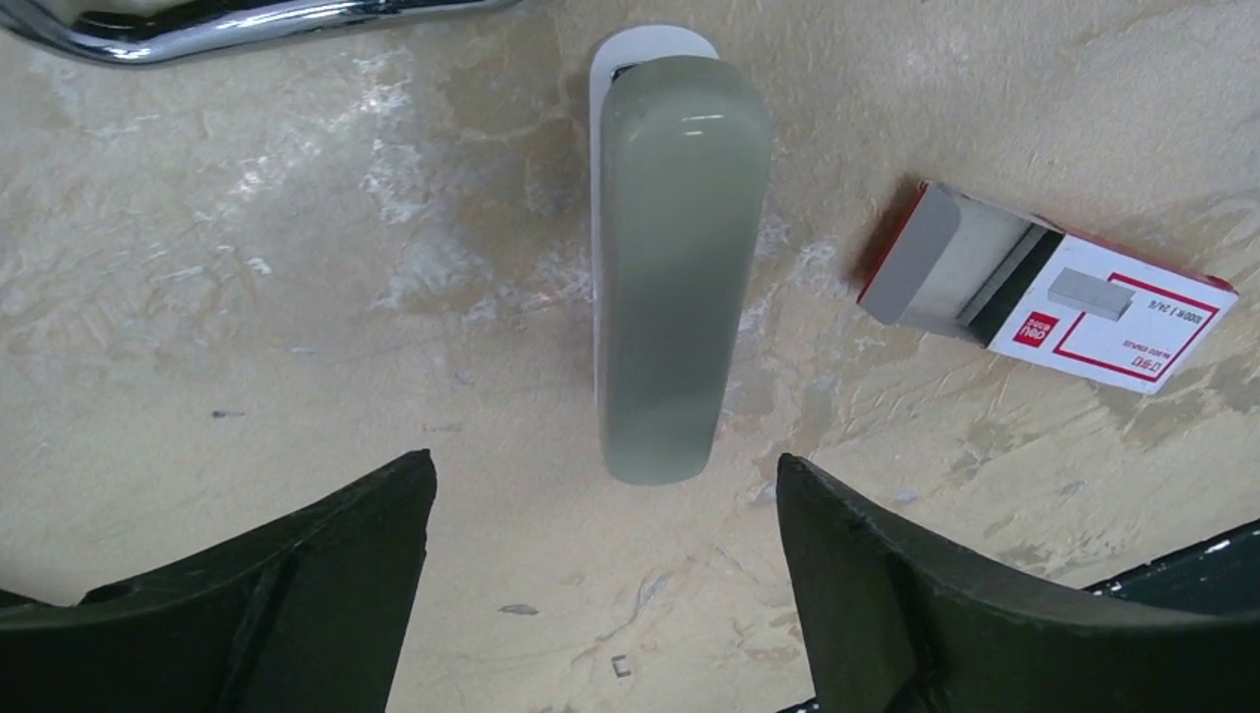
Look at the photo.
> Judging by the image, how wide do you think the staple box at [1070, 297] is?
I'd say 3.9 centimeters.
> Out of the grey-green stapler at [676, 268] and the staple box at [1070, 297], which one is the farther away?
That's the staple box.
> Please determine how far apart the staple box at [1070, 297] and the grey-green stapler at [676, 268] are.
roughly 12.7 centimeters
